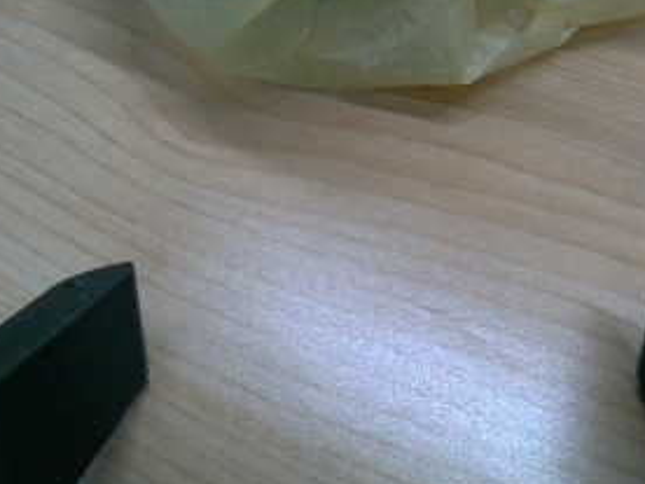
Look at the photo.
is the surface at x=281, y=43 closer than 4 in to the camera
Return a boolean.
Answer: false
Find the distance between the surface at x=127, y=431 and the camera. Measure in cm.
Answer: 9.8 cm.
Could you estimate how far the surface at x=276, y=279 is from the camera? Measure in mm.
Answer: Looks like 110 mm.
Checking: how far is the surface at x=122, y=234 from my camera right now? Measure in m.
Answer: It's 0.116 m away.
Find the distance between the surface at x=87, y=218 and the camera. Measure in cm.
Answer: That's 11.9 cm.
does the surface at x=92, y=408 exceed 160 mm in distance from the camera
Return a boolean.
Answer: false
